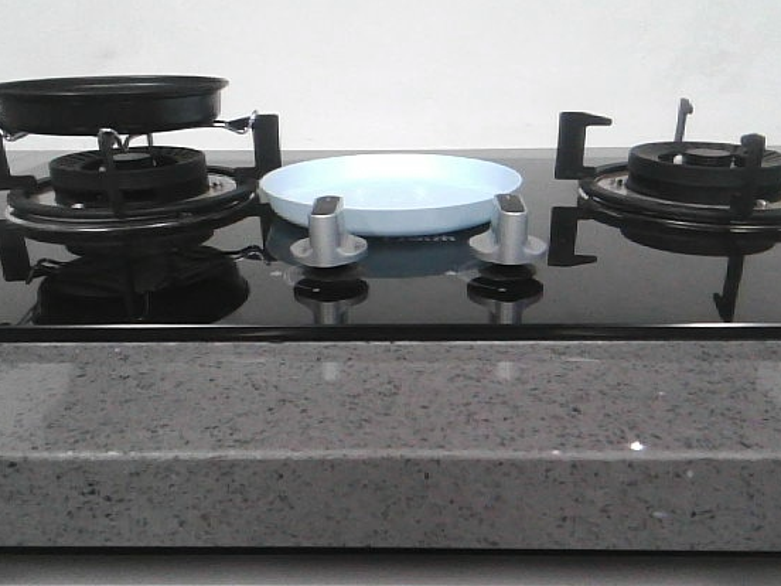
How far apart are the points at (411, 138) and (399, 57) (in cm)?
8.5
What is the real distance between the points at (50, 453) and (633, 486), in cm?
19.8
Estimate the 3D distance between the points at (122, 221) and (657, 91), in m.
0.59
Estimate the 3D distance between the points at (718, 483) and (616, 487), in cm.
3.4
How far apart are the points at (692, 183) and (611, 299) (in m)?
0.38
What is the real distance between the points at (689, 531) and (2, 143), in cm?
51.2
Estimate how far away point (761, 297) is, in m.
0.85
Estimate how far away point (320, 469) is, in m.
0.24
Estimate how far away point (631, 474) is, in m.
0.23
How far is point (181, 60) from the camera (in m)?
0.76
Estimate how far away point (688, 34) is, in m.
0.74
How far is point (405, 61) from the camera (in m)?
0.75
